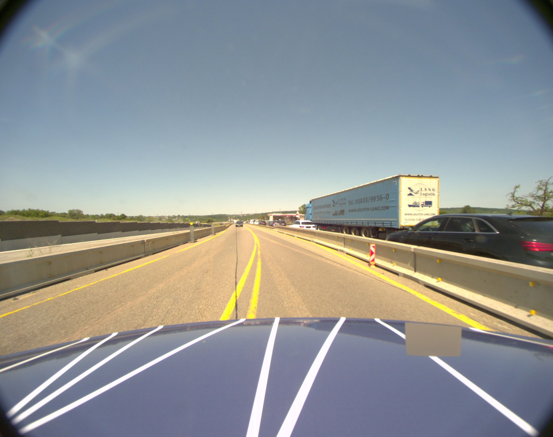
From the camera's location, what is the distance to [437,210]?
10.5 metres

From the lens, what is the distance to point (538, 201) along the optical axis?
110 feet

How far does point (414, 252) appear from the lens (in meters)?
5.69

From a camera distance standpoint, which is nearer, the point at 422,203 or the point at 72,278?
the point at 72,278

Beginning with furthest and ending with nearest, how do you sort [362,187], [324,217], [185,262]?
[324,217] > [362,187] > [185,262]

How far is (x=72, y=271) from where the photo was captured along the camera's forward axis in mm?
5708

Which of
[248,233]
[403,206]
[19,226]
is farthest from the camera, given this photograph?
[19,226]

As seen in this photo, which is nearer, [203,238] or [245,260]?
[245,260]

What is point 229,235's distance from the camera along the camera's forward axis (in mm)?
20384

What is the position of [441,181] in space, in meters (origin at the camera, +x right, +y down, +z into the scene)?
(8.90, -2.14, 10.54)

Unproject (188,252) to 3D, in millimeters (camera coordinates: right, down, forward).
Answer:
(-4819, 1698, 10444)

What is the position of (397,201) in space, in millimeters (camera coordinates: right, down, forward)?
(6660, -1088, 10811)

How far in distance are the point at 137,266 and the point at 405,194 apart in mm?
12941

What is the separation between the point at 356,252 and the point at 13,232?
5104 cm

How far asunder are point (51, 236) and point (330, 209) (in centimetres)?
5159

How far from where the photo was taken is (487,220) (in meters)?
4.15

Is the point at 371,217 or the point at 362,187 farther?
the point at 362,187

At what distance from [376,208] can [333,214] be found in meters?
5.84

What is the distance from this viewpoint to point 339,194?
17118 mm

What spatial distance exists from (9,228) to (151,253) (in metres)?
41.7

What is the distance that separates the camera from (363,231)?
14200 mm

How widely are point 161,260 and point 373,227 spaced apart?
481 inches

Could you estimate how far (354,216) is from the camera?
48.7 feet
